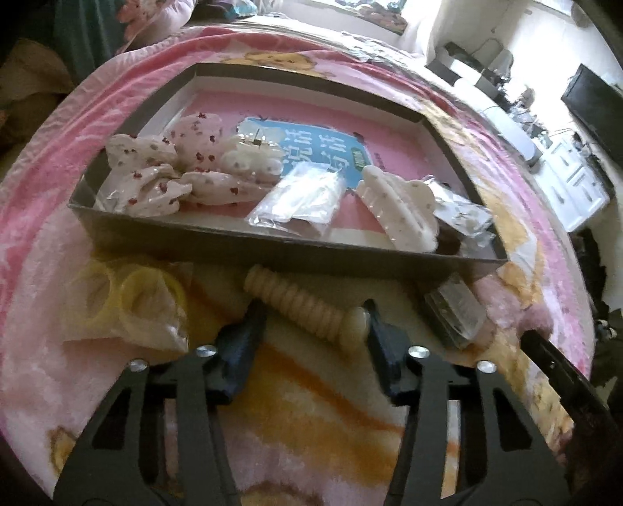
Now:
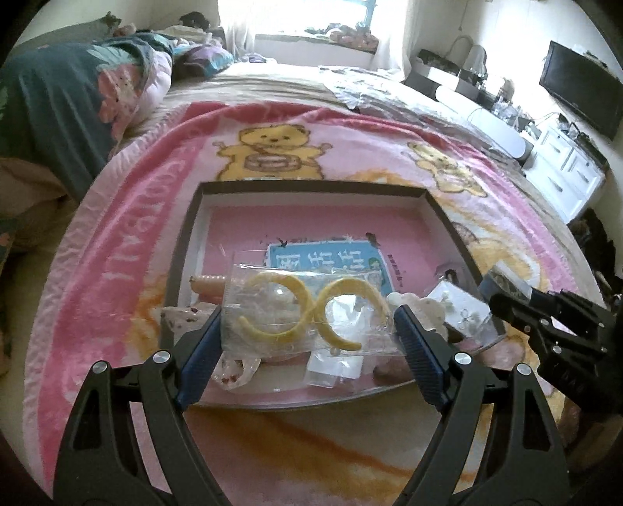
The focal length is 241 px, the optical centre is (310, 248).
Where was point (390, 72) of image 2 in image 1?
[413, 56]
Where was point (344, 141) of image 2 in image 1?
[349, 76]
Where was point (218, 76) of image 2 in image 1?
[239, 21]
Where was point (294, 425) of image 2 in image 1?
[213, 293]
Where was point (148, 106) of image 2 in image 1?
[166, 26]
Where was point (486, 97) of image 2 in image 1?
[505, 99]
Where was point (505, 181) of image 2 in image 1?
[509, 162]
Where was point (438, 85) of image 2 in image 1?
[459, 77]
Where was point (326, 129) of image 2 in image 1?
[334, 65]
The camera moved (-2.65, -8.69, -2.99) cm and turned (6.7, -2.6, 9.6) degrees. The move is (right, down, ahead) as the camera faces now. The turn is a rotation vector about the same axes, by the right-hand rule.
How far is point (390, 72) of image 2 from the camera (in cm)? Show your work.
Same point in image 1: (413, 56)
Lens distortion: too large to triangulate
Depth ≈ 197.4 cm
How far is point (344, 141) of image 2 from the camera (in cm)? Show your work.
Same point in image 1: (349, 76)
Lens distortion: too large to triangulate
Depth ≈ 43.8 cm
